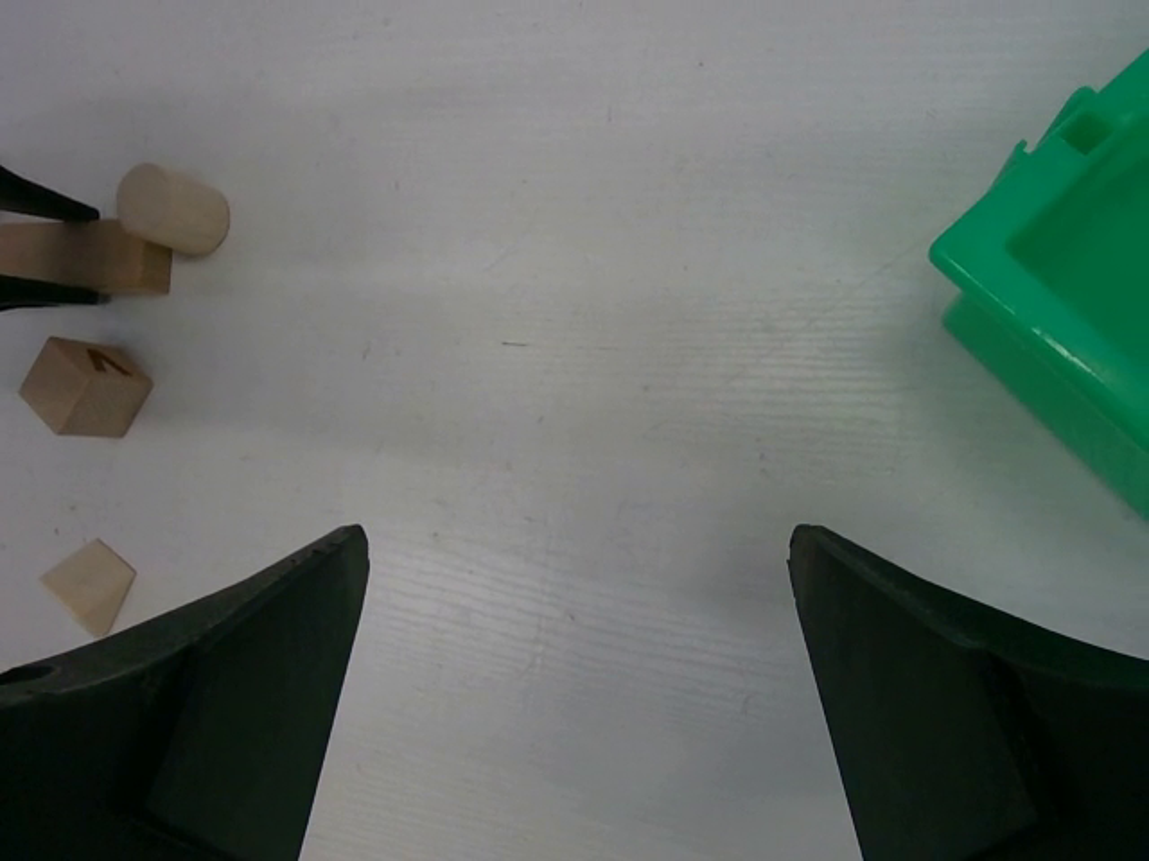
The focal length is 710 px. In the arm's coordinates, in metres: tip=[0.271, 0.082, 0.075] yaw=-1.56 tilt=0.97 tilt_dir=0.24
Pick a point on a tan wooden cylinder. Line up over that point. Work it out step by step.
Tan wooden cylinder: pixel (166, 207)
Going straight down, the gripper lands at: (673, 510)
Offset right in the picture ≈ -0.196 m
Offset up in the picture ≈ 0.118 m
Picture right, in the arm's axes = (cos(yaw), sin(yaw)) = (cos(-1.56), sin(-1.56)) = (0.011, -1.000)
Picture up, in the arm's axes = (-sin(yaw), cos(yaw)) = (1.000, 0.011)
Move = offset right · picture right + offset up · picture up = -0.196 · (0.011, -1.000) + 0.118 · (1.000, 0.011) = (0.116, 0.197) m
Goal = tip + move = (0.271, 0.082) + (0.116, 0.197) = (0.387, 0.279) m
Length of the move = √(0.116² + 0.197²) = 0.229 m
Already lined up (within 0.02 m)? 0.229 ≥ 0.02, so no
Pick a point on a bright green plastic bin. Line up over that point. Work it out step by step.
Bright green plastic bin: pixel (1047, 259)
Going straight down, the gripper lands at: (673, 510)
Offset right in the picture ≈ 0.112 m
Offset up in the picture ≈ 0.073 m
Picture right, in the arm's axes = (cos(yaw), sin(yaw)) = (cos(-1.56), sin(-1.56)) = (0.011, -1.000)
Picture up, in the arm's axes = (-sin(yaw), cos(yaw)) = (1.000, 0.011)
Move = offset right · picture right + offset up · picture up = 0.112 · (0.011, -1.000) + 0.073 · (1.000, 0.011) = (0.074, -0.111) m
Goal = tip + move = (0.271, 0.082) + (0.074, -0.111) = (0.345, -0.029) m
Length of the move = √(0.074² + (-0.111)²) = 0.133 m
Already lined up (within 0.02 m)? 0.133 ≥ 0.02, so no
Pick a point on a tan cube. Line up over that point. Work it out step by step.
Tan cube: pixel (85, 386)
Going straight down, the gripper lands at: (673, 510)
Offset right in the picture ≈ -0.240 m
Offset up in the picture ≈ 0.049 m
Picture right, in the arm's axes = (cos(yaw), sin(yaw)) = (cos(-1.56), sin(-1.56)) = (0.011, -1.000)
Picture up, in the arm's axes = (-sin(yaw), cos(yaw)) = (1.000, 0.011)
Move = offset right · picture right + offset up · picture up = -0.240 · (0.011, -1.000) + 0.049 · (1.000, 0.011) = (0.046, 0.241) m
Goal = tip + move = (0.271, 0.082) + (0.046, 0.241) = (0.317, 0.323) m
Length of the move = √(0.046² + 0.241²) = 0.245 m
Already lined up (within 0.02 m)? 0.245 ≥ 0.02, so no
